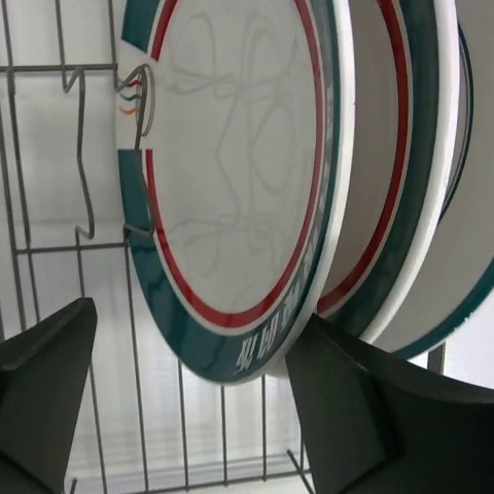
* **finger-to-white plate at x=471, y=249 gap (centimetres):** 9.3
